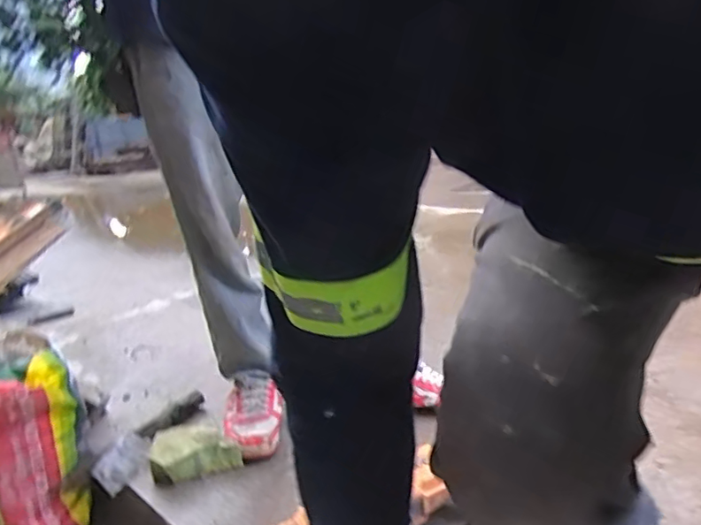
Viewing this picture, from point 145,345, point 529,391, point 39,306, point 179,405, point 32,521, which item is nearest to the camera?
point 529,391

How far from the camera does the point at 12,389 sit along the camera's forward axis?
0.888 m

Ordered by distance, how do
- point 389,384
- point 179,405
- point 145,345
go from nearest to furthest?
point 389,384
point 179,405
point 145,345

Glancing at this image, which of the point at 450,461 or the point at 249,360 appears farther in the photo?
the point at 249,360

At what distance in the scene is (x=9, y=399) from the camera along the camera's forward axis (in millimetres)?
884

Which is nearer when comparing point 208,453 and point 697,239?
point 697,239

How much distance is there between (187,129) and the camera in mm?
888

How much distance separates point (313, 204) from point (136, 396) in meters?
1.200

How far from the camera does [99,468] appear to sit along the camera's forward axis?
972 millimetres

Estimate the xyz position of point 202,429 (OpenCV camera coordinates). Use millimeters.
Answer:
(-282, 318, 1050)

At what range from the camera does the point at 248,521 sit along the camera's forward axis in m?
0.856

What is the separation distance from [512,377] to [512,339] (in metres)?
0.026

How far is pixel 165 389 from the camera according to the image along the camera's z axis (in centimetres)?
138.3

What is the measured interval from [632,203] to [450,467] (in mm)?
194

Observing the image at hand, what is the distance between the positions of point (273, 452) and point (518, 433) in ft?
2.653

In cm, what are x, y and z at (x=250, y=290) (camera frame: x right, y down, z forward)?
(-19.9, 5.7, 111.1)

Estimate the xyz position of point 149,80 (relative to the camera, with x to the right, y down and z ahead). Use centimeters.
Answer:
(-32.0, -28.8, 90.3)

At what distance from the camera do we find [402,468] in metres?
0.410

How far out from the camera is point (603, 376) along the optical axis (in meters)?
0.317

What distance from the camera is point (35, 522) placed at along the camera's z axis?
0.957 m

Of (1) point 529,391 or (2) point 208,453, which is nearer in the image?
(1) point 529,391

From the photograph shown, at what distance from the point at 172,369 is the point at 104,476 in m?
0.524

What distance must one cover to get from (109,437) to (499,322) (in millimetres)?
1051
